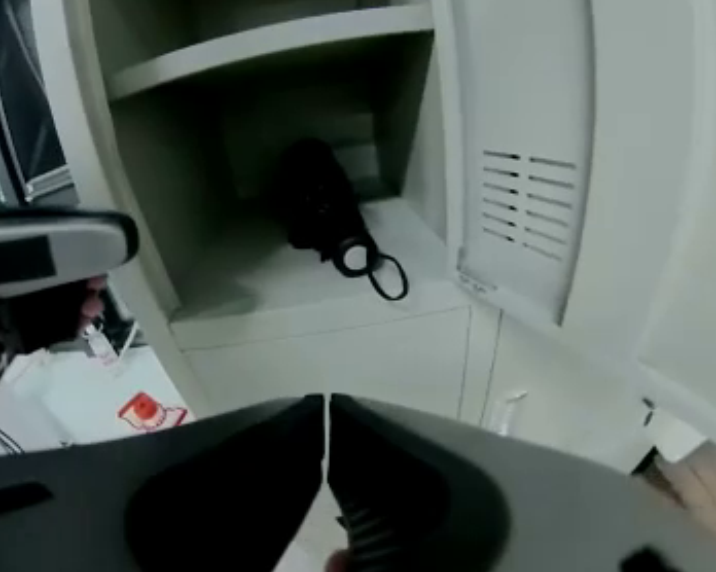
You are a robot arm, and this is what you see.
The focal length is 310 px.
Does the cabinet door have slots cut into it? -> Yes, several narrow slots.
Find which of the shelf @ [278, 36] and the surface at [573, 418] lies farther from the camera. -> surface at [573, 418]
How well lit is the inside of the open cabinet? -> The inside of the cabinet is dim and shadowy, especially towards the back.
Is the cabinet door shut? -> No, the cabinet door is open.
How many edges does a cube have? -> Twelve edges
